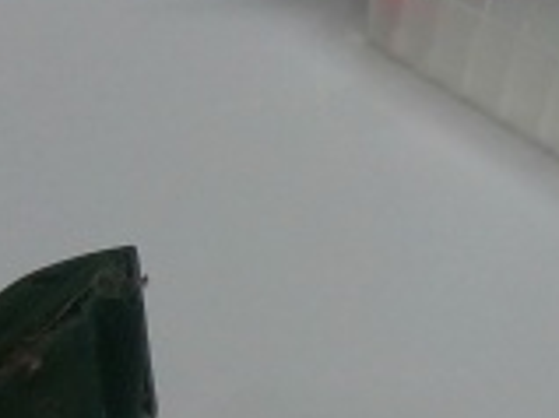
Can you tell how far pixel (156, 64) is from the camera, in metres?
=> 0.387 m
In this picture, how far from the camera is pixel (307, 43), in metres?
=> 0.429 m
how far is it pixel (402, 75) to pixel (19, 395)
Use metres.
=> 0.366 m
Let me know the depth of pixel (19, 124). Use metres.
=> 0.330 m
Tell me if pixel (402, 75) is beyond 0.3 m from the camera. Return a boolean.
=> true
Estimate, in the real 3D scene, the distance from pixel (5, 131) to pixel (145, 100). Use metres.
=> 0.060 m
